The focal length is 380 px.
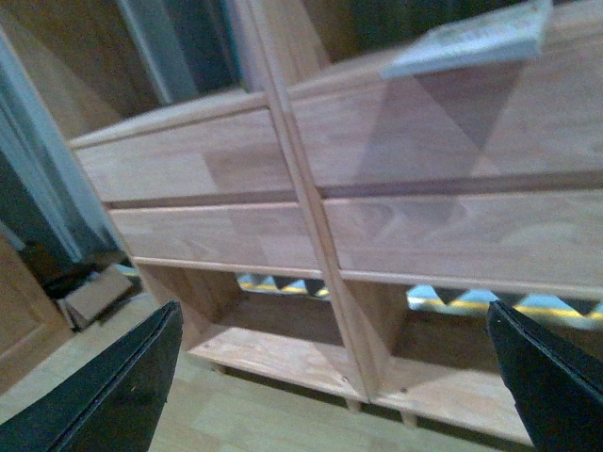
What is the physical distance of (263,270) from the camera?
0.740m

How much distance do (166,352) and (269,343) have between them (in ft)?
3.259

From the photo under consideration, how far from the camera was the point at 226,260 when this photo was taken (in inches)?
30.53

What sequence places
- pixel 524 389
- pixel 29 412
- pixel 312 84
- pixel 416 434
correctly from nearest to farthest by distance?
pixel 29 412, pixel 524 389, pixel 312 84, pixel 416 434

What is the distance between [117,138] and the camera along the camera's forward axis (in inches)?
28.82

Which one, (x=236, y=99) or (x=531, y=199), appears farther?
(x=236, y=99)

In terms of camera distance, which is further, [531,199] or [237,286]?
[237,286]

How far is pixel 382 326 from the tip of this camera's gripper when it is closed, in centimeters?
77.6

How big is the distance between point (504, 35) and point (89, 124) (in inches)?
33.95

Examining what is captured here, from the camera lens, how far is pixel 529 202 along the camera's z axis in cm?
43.7

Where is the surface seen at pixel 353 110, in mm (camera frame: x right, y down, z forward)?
(66, -152, 476)

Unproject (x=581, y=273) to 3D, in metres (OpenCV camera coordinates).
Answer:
(0.342, 0.053, 0.453)

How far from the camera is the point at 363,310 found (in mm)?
743

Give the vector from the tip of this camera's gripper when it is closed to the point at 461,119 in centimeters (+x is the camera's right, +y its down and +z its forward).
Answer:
(17.2, -14.8, 31.9)

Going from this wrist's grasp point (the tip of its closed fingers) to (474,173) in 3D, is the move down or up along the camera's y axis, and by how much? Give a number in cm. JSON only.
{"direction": "up", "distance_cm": 9.1}

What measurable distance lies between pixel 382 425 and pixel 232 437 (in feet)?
1.202

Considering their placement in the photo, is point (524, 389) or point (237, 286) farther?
point (237, 286)

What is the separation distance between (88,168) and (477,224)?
31.36 inches

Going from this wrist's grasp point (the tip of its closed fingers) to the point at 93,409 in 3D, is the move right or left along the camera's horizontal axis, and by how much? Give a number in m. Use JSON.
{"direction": "left", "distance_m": 0.044}

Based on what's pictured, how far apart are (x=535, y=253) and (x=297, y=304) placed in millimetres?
774

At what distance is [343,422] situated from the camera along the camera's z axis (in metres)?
0.864

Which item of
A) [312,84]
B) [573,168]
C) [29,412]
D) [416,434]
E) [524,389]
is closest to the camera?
[29,412]

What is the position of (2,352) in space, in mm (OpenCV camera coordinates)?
(-1044, 427, 1296)

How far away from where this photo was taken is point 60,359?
138.7cm

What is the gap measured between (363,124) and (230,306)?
909 millimetres

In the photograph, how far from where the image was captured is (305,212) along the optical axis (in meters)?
0.604

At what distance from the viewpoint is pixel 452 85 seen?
40.5 centimetres
